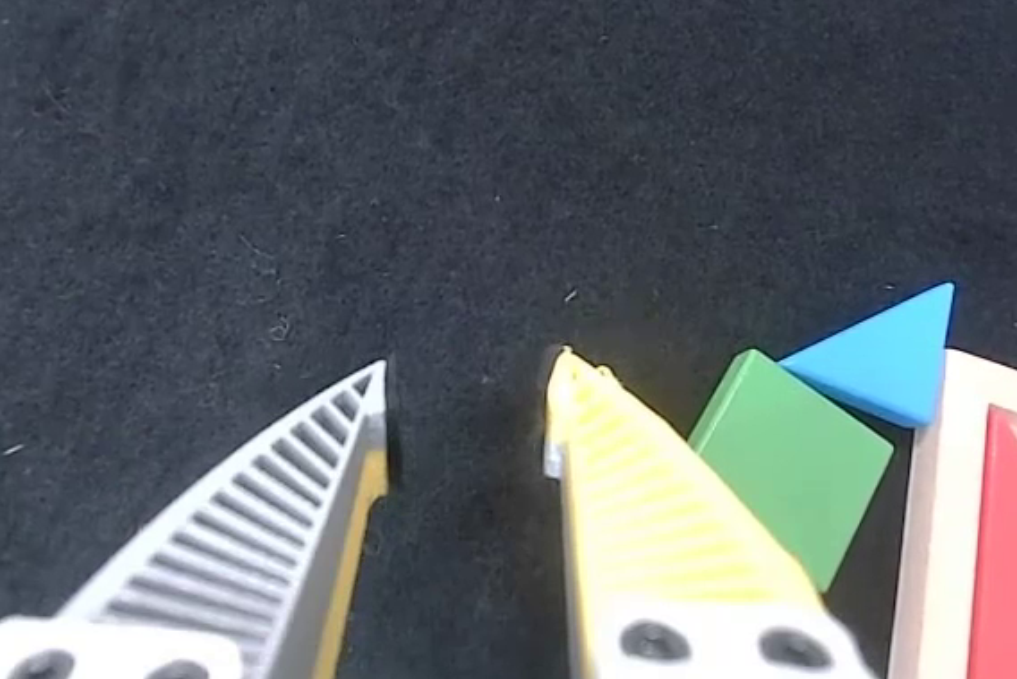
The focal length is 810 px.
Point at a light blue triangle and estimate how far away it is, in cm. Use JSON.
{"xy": [881, 357], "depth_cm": 17.6}
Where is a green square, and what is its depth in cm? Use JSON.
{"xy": [790, 454], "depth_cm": 16.2}
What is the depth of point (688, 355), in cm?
17.7
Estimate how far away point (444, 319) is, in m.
0.173
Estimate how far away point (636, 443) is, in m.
0.114
